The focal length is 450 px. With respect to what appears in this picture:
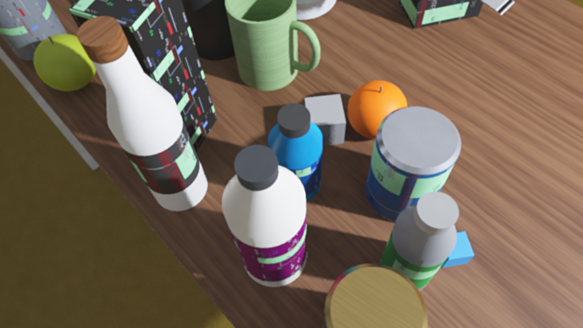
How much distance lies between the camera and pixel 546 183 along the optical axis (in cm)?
49.4

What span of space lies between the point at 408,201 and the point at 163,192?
0.244 meters

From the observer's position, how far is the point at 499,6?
39.9cm

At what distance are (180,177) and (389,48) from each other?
13.34 inches

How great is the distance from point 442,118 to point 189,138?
0.782 ft

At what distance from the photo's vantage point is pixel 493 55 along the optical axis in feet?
1.947

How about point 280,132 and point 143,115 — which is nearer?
point 143,115

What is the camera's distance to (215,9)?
53.8 centimetres

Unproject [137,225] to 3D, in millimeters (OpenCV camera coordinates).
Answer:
(-409, 164, 1192)

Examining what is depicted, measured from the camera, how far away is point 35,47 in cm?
59.9

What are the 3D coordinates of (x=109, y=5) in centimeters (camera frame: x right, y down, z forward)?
(-15.0, -13.0, 36.8)

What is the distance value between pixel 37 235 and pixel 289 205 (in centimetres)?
109.9

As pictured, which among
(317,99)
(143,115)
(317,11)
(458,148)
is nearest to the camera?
(143,115)

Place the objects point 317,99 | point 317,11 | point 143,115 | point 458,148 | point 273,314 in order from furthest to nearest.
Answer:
point 317,11, point 317,99, point 273,314, point 458,148, point 143,115

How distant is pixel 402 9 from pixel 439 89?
0.501ft

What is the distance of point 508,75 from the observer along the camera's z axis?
0.574 meters

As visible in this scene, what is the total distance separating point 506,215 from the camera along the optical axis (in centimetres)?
47.6

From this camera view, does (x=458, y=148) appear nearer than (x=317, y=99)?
Yes

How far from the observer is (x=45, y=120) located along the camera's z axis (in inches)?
54.63

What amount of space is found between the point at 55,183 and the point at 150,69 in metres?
1.042

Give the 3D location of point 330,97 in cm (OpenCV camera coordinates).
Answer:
(4.5, -7.6, 51.5)

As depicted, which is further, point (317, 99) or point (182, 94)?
point (317, 99)

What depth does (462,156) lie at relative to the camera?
51.6 centimetres
